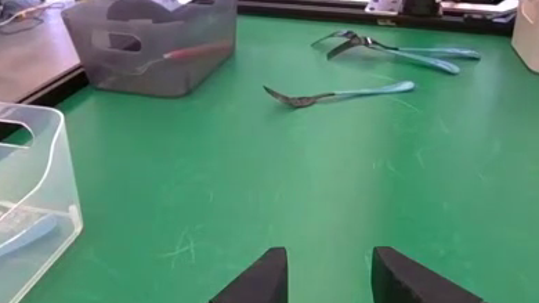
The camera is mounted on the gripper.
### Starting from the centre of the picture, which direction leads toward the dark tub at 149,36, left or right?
Left.

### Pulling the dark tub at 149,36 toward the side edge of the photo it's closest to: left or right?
Left.

